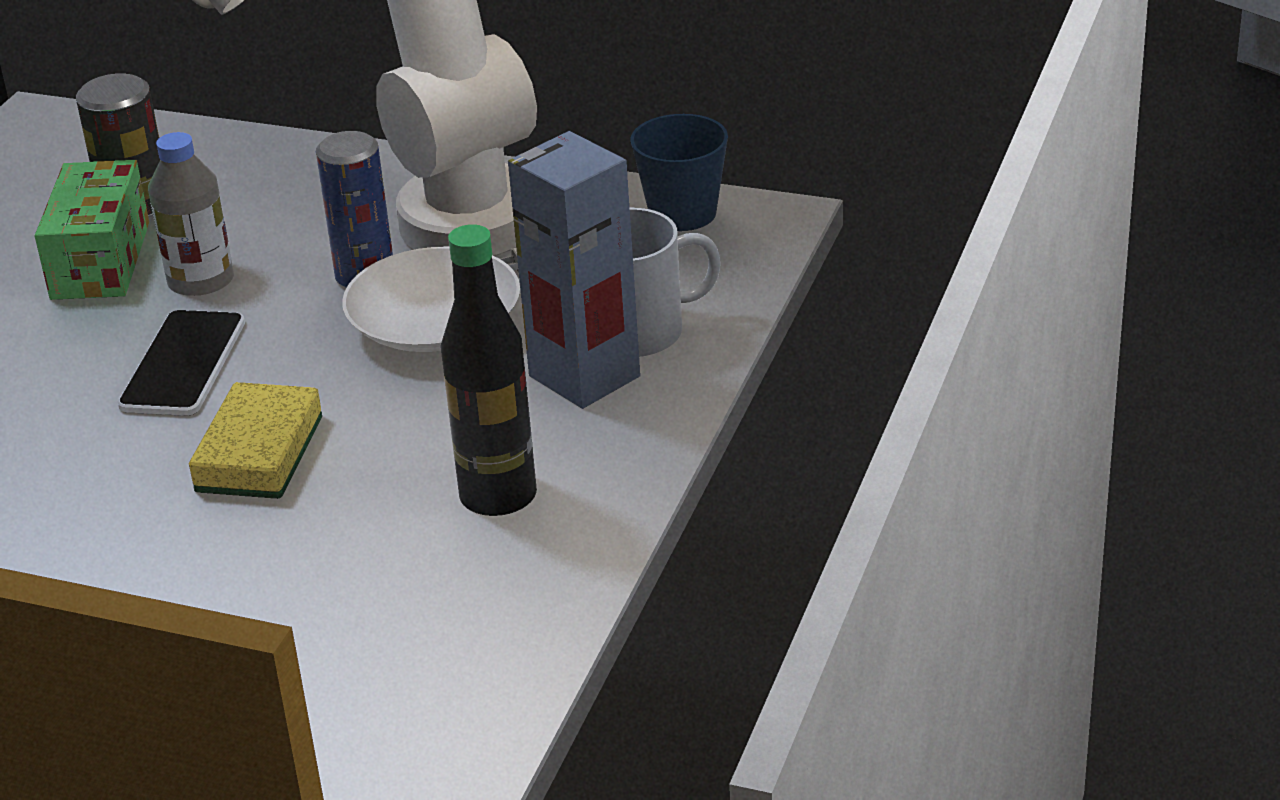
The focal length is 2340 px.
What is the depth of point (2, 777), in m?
1.248
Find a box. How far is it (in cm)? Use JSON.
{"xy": [575, 267], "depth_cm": 180.7}
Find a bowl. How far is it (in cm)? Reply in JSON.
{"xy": [413, 298], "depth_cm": 202.2}
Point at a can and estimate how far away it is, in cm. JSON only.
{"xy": [353, 202], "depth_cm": 198.7}
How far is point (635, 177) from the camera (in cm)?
217.8
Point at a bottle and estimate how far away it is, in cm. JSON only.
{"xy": [485, 385], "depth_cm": 170.7}
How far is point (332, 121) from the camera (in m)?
3.744
